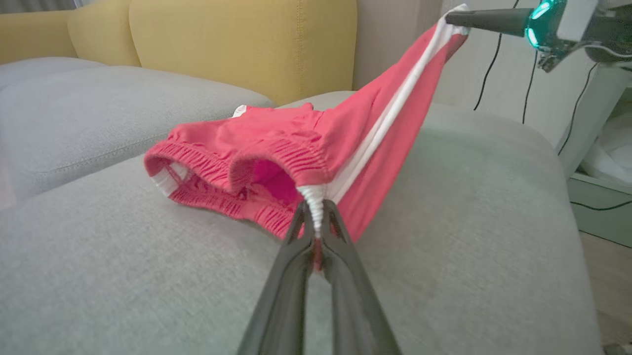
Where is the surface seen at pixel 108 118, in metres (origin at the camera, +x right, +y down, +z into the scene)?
(-0.417, -0.141, 0.470)

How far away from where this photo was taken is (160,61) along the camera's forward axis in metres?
1.11

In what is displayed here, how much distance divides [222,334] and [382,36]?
91.3cm

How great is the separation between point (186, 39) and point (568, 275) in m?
1.19

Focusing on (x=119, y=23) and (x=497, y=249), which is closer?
(x=497, y=249)

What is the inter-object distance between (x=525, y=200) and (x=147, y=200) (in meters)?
0.36

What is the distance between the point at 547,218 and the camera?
214 millimetres

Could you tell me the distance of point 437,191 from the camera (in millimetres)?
228

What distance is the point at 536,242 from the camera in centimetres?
18.9

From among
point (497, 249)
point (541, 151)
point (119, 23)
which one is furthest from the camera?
point (119, 23)

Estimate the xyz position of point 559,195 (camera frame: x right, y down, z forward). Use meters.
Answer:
(0.260, 0.008, 0.247)

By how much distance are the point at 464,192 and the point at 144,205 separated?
0.29 meters

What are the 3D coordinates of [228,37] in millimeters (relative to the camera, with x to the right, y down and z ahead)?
(-278, -482, 758)

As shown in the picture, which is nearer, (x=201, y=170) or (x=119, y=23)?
(x=201, y=170)

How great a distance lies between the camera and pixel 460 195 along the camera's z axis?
8.92 inches

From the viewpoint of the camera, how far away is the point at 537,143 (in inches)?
14.03

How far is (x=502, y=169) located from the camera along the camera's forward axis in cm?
27.4

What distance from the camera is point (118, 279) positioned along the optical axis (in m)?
0.14

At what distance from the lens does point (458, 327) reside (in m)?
0.13

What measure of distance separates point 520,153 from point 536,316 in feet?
0.84

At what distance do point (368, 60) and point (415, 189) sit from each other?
30.13 inches

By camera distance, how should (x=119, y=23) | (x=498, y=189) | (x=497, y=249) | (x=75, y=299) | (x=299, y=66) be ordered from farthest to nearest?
1. (x=119, y=23)
2. (x=299, y=66)
3. (x=498, y=189)
4. (x=497, y=249)
5. (x=75, y=299)

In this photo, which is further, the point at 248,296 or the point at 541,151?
the point at 541,151
